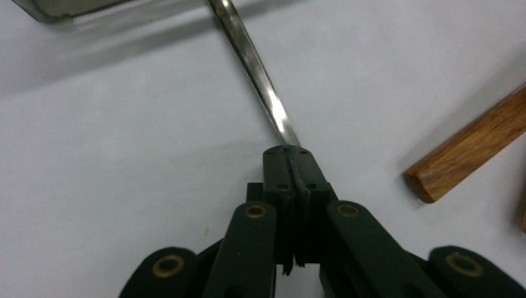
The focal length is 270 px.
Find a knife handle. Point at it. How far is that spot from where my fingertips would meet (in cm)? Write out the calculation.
Where the fingertips would meet: pixel (285, 167), depth ~ 11.4 cm
Knife handle: pixel (448, 164), depth ~ 10.7 cm
Forward = object depth - fingertip depth = 10.7 - 11.4 = -0.7 cm
Right of the fingertips ~ 6.5 cm
Down from the fingertips ~ -0.1 cm
Distance = sqrt(forward**2 + right**2 + down**2) = sqrt((-0.7)**2 + 6.5**2 + (-0.1)**2) = 6.5 cm
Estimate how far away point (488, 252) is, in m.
0.12
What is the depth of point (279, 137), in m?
0.12
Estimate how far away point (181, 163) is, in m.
0.11
